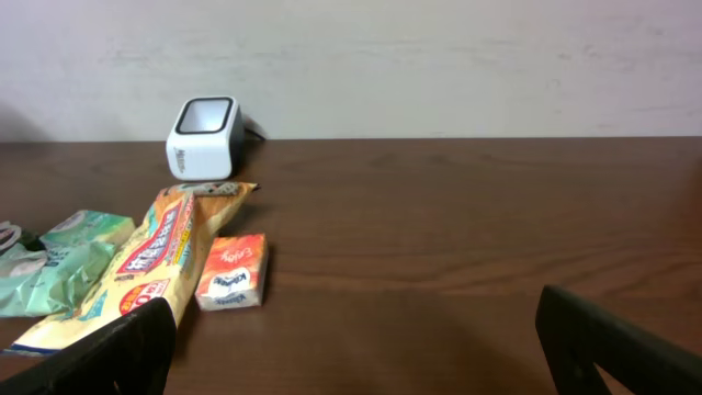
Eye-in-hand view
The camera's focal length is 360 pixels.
<question>If I flick the orange box near 230,286 sideways toward whichever left-or-right border of the image is closest, does it go right or left?</question>
<answer>left</answer>
<question>If the gripper's shell got scuffed by the white barcode scanner near 205,137, which side, right or left in the camera's view, would the scuff most likely be on?</question>
<answer>left</answer>
